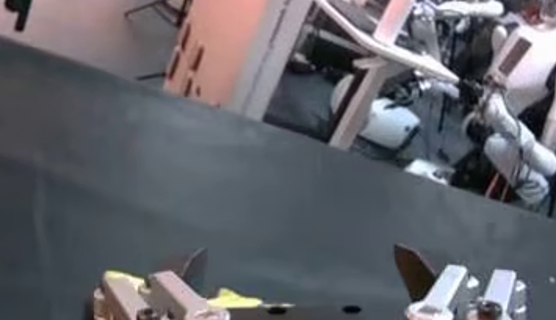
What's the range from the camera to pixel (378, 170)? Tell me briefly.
Pixel (378, 170) is at a depth of 0.680 metres.
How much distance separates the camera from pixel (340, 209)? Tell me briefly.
Pixel (340, 209) lies at roughly 0.549 metres from the camera.
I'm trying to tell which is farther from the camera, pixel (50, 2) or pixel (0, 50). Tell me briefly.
Of pixel (50, 2) and pixel (0, 50), the more remote from the camera is pixel (50, 2).
